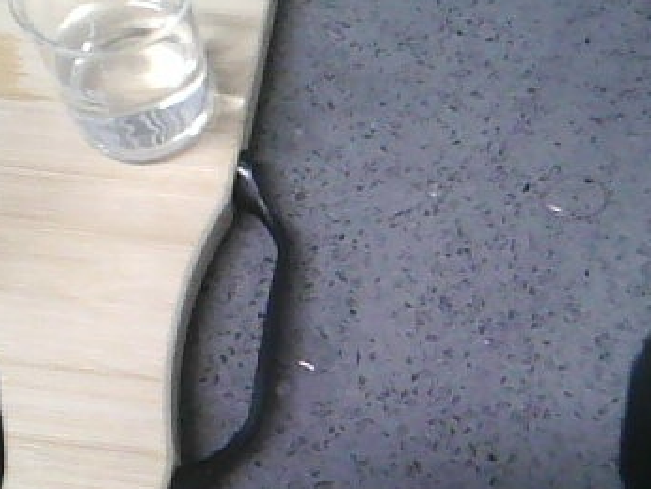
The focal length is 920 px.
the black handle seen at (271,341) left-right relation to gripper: left
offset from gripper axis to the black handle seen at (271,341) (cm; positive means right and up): [-1.5, -7.0]
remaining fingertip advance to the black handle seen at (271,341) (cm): 13.0
